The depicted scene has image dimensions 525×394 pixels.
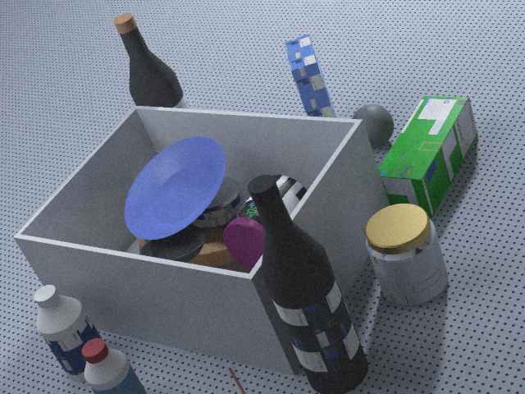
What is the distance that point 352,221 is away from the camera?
1336 mm

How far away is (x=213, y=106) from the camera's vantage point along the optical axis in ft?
5.979

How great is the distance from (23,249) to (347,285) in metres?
0.446

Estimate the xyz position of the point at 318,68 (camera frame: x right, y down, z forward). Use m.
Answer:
(0.082, -0.188, 1.484)

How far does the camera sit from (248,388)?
1.263 m

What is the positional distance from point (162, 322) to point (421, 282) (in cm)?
34.3

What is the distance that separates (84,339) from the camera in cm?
133.7

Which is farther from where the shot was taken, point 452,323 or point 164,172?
point 164,172

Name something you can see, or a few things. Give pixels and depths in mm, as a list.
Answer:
- box [309, 78]: 1492 mm
- jar [406, 254]: 1227 mm

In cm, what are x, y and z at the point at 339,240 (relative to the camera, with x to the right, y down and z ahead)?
(9.9, 5.7, 131.2)

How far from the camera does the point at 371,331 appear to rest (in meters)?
1.272

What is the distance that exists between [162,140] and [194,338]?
376mm

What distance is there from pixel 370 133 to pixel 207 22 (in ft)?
2.239

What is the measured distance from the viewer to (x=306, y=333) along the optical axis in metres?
1.147

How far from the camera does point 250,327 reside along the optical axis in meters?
1.230

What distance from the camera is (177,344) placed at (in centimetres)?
135.3

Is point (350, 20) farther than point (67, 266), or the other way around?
point (350, 20)

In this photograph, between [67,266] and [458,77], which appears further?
[458,77]
